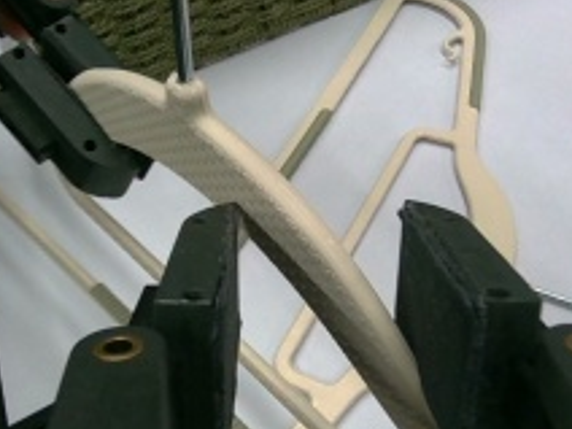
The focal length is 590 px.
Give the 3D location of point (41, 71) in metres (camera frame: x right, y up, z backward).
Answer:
(-0.056, 0.033, -0.133)

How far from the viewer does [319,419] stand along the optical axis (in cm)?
21.1

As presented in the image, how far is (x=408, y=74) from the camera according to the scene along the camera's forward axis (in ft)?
1.121

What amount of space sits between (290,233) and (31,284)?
0.222m

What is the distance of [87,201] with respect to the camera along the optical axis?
0.999ft

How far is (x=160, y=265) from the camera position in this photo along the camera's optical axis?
10.60 inches

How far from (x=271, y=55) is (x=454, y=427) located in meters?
0.325

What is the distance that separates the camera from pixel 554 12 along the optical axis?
0.364 metres

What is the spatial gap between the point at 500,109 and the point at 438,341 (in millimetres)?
255

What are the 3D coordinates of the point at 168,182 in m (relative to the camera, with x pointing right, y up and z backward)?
(-0.062, 0.017, -0.310)

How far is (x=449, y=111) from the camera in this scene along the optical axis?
1.037ft

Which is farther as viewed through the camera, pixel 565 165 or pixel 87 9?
pixel 87 9

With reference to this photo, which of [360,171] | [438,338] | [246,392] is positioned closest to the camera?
[438,338]

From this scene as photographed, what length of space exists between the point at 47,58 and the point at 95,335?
9.7 centimetres

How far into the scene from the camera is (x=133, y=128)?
127mm

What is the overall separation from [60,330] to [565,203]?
23.1 cm

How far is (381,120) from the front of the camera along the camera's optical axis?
31.9 centimetres

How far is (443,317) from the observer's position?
82 millimetres

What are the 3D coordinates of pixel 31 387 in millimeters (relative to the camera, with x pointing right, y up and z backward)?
(-105, -71, -237)

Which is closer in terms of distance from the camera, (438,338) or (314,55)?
(438,338)

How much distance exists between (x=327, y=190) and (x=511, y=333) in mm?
218

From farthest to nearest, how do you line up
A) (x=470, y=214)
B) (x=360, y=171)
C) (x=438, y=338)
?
(x=360, y=171)
(x=470, y=214)
(x=438, y=338)
